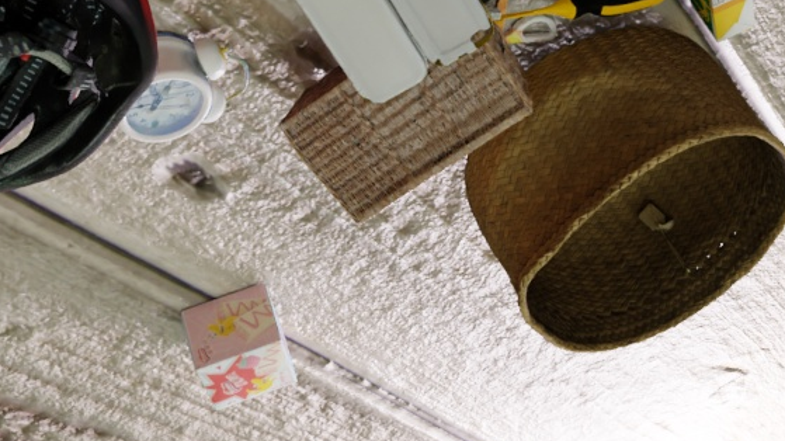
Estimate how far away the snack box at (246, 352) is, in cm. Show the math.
Edge pixels: (220, 296), (255, 395)
Physical size ≈ 11.2 cm
Apparent size = √((255 − 220)² + (395 − 296)²) = 105 px
Focal length ≈ 1290 px
Distance from the camera = focal length × physical size / apparent size = 1290 × 11.2 / 105 = 137.6 cm
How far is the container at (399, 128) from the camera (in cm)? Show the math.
Edge pixels: (309, 170), (506, 45)
Physical size ≈ 20.1 cm
Apparent size = √((506 − 309)² + (170 − 45)²) = 233 px
Distance from the camera = focal length × physical size / apparent size = 1290 × 20.1 / 233 = 111.3 cm
